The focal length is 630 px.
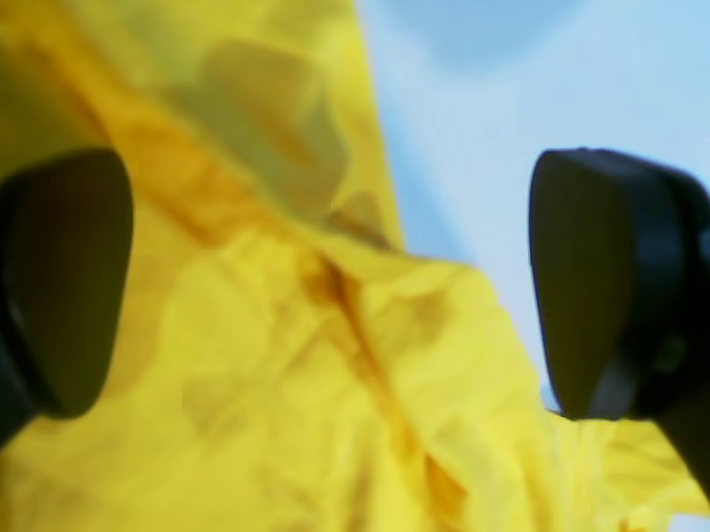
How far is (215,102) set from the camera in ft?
0.405

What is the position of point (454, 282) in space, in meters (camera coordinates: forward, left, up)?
(0.182, -0.028, -0.004)

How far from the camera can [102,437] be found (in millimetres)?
133

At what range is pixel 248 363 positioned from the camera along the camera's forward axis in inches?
5.92

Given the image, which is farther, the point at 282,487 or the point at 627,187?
the point at 282,487

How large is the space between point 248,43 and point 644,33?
178 mm

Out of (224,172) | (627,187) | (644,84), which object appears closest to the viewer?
(627,187)

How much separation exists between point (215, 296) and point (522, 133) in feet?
0.387

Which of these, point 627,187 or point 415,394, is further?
point 415,394

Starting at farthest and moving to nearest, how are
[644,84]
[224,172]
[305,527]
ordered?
[644,84]
[305,527]
[224,172]

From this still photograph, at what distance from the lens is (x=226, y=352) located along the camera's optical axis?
0.146 metres

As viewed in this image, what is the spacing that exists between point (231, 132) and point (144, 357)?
5.1cm

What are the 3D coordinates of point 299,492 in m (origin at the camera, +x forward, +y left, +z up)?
(0.174, 0.015, -0.061)

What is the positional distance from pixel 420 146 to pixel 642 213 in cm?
10.7

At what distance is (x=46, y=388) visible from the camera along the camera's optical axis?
3.02 inches

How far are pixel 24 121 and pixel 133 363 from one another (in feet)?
0.178

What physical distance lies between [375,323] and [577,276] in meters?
0.090

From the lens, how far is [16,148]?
106 mm

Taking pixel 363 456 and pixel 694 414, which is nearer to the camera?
pixel 694 414

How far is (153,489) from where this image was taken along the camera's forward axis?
14.3 cm

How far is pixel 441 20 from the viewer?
165 millimetres

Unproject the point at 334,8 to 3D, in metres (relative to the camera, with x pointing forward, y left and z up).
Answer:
(0.135, 0.005, 0.057)

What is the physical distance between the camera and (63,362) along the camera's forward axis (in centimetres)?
8.0
